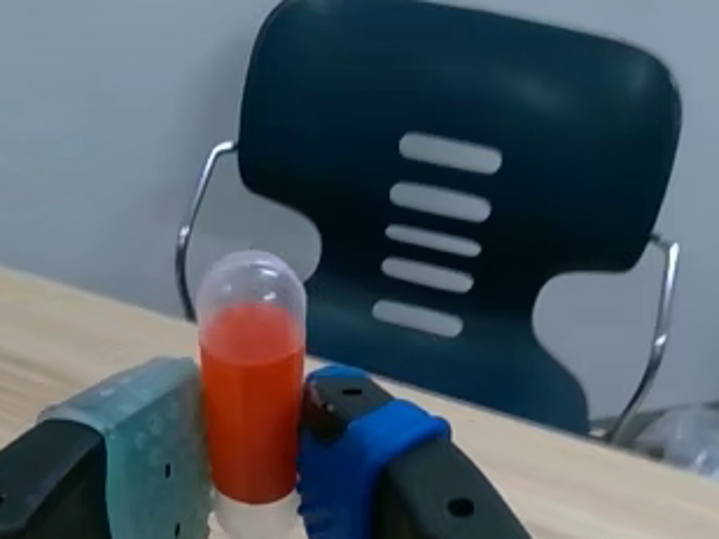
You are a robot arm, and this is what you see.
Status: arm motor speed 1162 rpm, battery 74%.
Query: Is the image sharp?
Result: No, it's rather soft and blurry.
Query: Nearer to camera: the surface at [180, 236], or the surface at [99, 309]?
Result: The surface at [99, 309] sits closer.
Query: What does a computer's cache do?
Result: It keeps frequently used data close at hand so it can be accessed faster.
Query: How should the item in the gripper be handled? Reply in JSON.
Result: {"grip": "gentle but secure", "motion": "slow and steady", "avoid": "squeezing hard or dropping it"}
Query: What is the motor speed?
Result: The arm motor speed is 1162 rpm.
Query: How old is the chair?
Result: Can't tell from the photo.
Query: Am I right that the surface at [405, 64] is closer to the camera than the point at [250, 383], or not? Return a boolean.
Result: False
